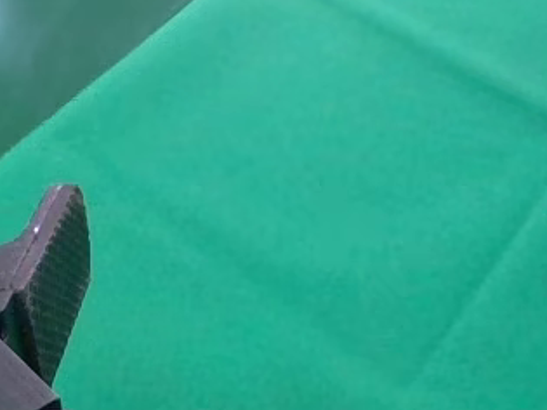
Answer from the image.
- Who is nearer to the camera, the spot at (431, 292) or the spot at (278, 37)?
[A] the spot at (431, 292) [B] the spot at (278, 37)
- [A]
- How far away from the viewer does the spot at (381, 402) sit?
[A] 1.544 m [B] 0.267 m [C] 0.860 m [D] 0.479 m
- [D]
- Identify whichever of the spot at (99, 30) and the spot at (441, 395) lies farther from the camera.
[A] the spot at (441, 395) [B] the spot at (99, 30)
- [B]
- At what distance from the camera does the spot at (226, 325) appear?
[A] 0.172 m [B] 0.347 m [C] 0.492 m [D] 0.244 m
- [C]
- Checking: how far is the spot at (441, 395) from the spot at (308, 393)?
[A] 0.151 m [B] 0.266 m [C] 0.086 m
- [C]
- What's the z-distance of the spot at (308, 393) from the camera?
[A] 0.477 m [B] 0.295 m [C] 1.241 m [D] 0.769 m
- [A]
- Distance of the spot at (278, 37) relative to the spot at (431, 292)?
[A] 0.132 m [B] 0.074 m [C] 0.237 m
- [C]
